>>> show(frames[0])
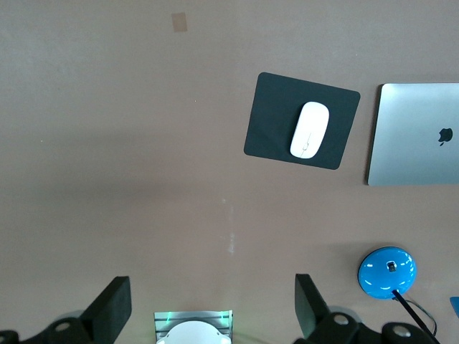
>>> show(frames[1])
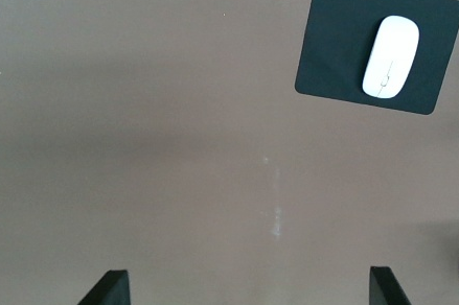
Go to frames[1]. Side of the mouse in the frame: right.
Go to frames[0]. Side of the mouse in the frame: right.
